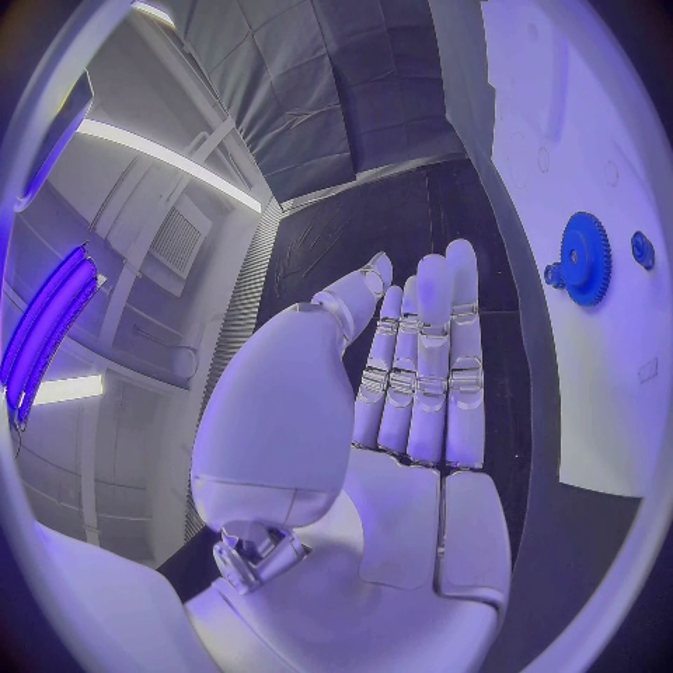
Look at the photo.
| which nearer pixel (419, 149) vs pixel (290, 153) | pixel (419, 149) |
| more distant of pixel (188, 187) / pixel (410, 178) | pixel (188, 187) |
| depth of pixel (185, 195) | 145 centimetres |
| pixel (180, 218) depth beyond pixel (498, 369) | 89 centimetres |
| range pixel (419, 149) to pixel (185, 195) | 225 centimetres |
